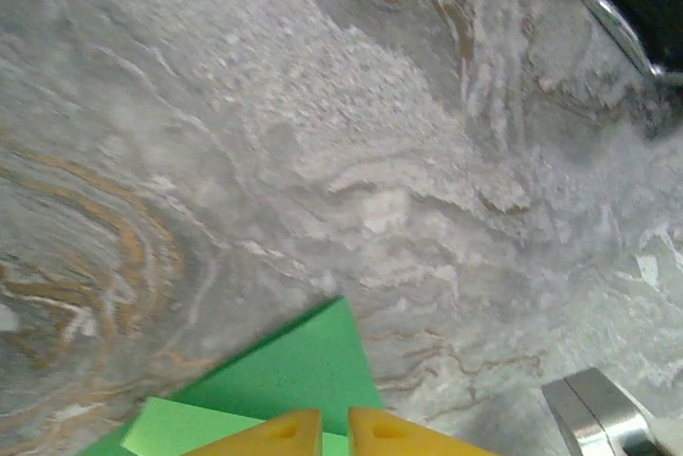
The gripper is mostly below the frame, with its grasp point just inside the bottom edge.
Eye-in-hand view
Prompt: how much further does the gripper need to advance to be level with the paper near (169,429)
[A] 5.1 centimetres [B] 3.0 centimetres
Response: [B]

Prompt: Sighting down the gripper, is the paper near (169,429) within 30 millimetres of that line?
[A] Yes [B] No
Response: [B]

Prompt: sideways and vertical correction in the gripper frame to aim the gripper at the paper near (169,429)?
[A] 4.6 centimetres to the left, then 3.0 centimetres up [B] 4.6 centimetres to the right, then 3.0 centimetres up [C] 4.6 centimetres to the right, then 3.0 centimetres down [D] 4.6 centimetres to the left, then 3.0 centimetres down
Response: [D]

